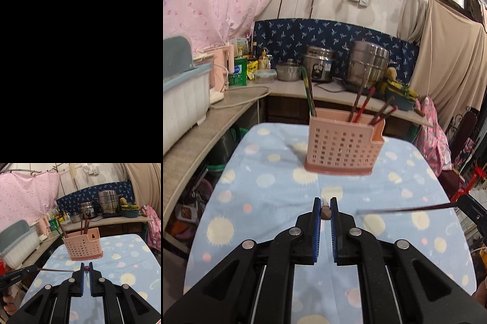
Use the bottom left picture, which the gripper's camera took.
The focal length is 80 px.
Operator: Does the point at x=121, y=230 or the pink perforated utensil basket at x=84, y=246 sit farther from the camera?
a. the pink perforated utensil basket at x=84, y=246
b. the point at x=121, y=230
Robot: b.
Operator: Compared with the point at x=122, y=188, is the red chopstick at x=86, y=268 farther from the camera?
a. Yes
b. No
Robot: b.
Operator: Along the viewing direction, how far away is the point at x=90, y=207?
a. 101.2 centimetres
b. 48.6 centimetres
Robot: a.
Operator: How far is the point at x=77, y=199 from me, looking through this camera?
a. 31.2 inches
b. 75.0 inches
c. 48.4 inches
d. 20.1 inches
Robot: c.
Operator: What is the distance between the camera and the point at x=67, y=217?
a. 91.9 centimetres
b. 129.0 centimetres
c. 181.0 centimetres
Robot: b.
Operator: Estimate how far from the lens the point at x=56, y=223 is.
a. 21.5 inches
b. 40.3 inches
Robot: b.
